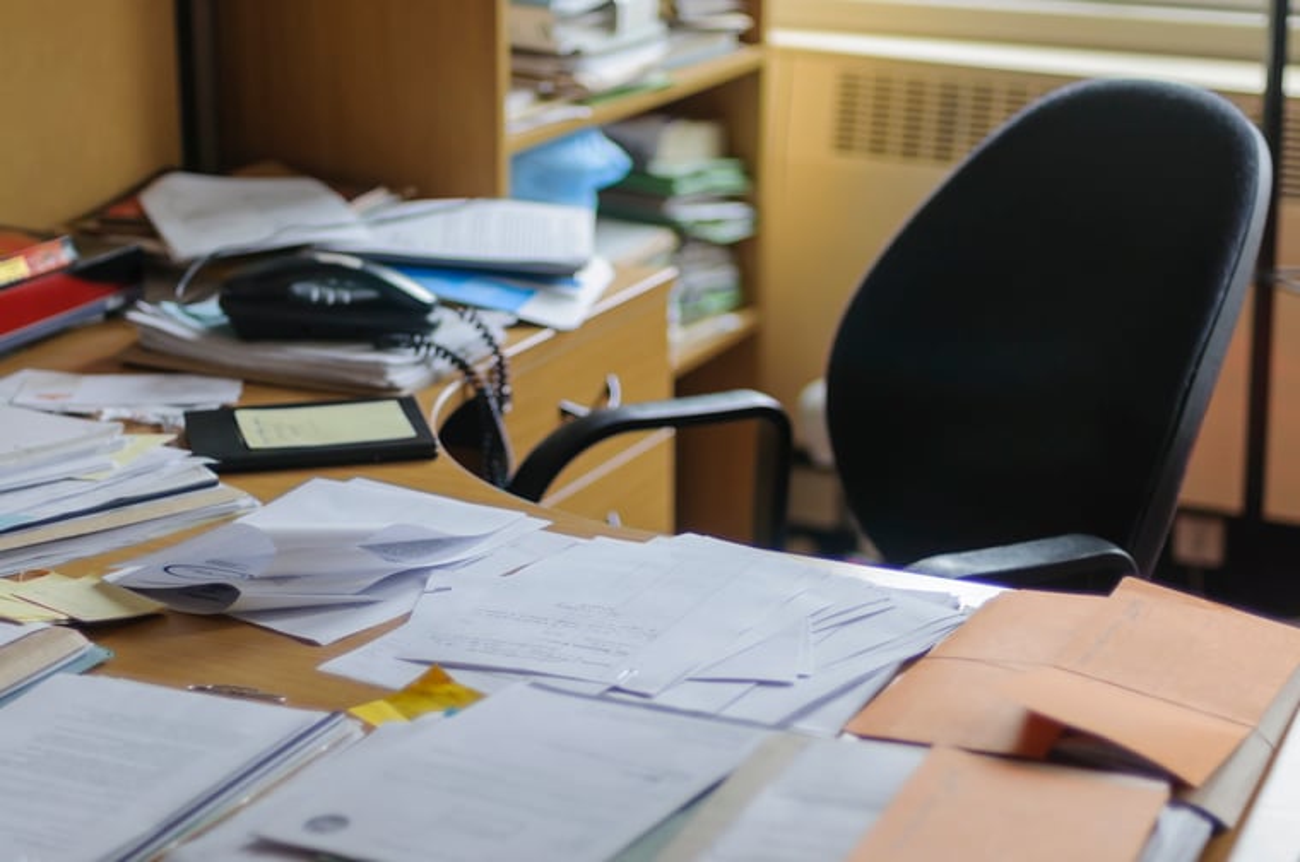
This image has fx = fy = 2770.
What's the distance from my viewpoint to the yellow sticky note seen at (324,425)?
2.43 m

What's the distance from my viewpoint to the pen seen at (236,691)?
1.94 m

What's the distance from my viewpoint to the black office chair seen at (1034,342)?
2.62 m

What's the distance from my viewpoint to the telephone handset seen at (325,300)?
2.61 m

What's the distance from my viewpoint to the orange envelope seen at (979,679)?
1.90 m

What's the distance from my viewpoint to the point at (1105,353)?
2.55 m

